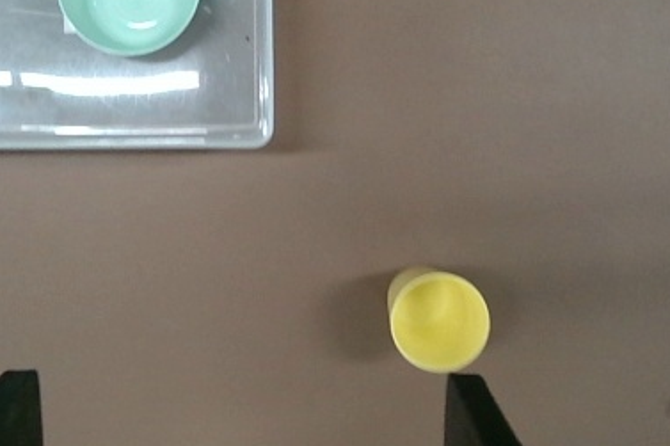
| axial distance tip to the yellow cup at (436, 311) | 40.2 cm |
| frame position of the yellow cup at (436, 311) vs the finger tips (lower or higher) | higher |
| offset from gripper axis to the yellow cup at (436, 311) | right 13.5 cm and down 10.4 cm |
